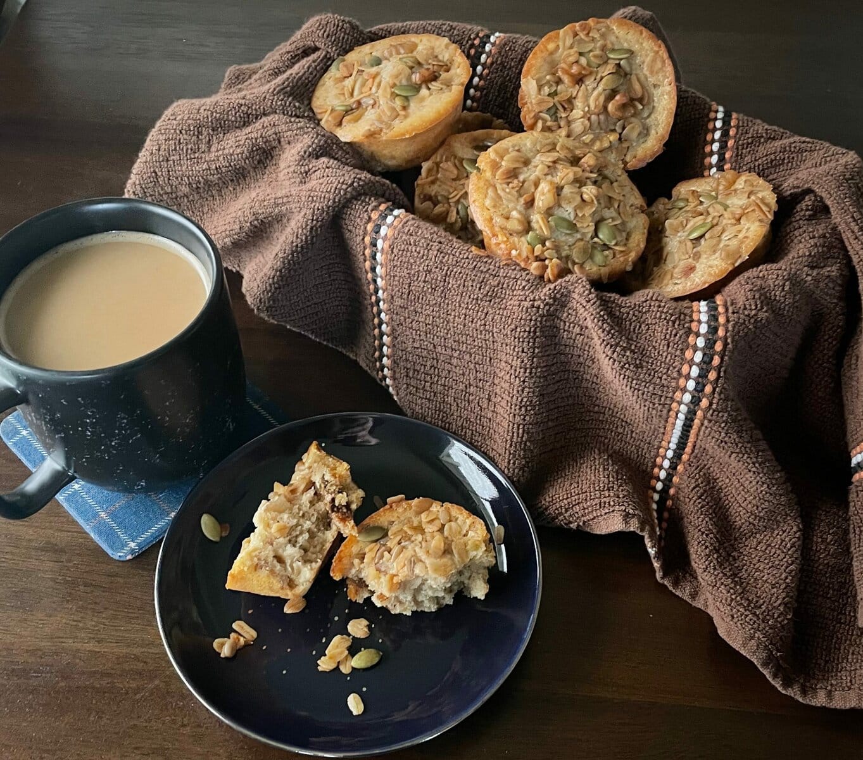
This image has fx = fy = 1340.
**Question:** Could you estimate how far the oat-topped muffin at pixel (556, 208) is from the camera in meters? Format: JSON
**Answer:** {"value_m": 0.528}

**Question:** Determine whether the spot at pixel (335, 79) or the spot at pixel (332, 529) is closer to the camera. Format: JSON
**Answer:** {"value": "spot at pixel (332, 529)"}

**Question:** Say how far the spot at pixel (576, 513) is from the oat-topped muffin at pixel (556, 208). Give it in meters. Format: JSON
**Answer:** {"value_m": 0.120}

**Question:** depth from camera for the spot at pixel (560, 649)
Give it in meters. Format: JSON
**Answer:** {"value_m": 0.491}

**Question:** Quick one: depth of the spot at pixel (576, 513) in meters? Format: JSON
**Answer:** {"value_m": 0.517}

